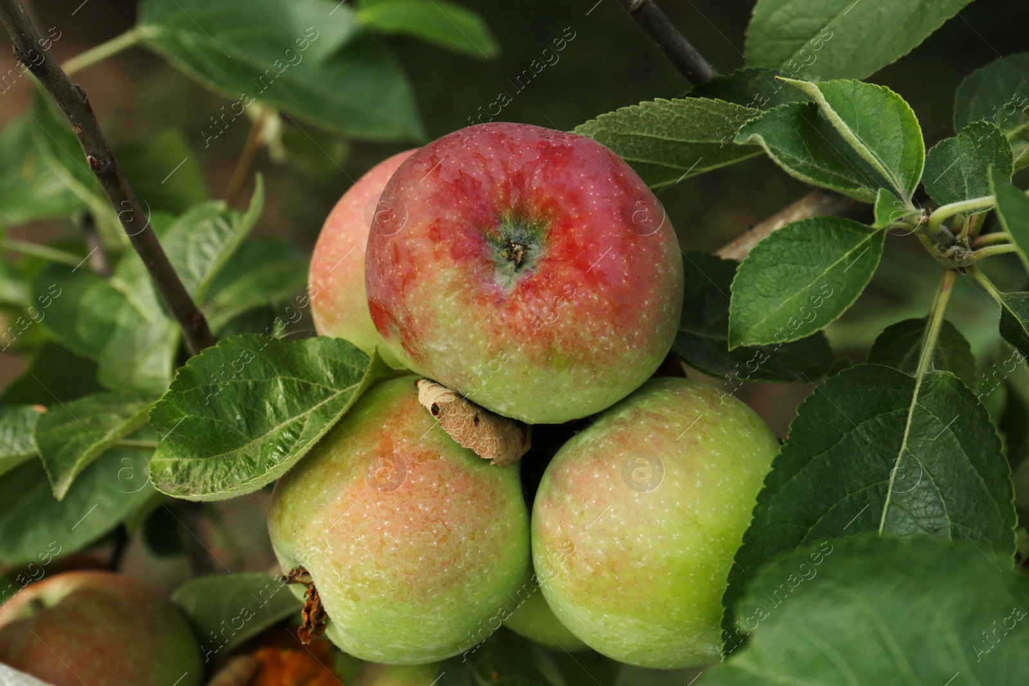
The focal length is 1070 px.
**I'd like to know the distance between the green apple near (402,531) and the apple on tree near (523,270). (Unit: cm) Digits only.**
6.7

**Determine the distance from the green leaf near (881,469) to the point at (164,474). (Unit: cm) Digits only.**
16.7

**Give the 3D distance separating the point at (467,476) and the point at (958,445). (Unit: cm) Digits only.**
11.5

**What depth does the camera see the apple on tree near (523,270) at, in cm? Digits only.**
24.3

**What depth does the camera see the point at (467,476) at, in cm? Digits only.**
25.5

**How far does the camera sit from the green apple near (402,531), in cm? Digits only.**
24.9

